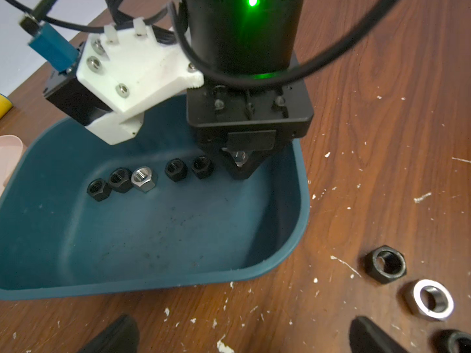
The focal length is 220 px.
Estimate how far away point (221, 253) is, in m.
0.200
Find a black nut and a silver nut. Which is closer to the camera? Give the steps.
Black nut: pixel (384, 263), depth ≈ 17.6 cm
Silver nut: pixel (439, 310), depth ≈ 15.1 cm
Compare the depths: 15.1 < 17.6
Closer to the camera: silver nut
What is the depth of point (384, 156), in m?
0.221
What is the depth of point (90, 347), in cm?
7.4
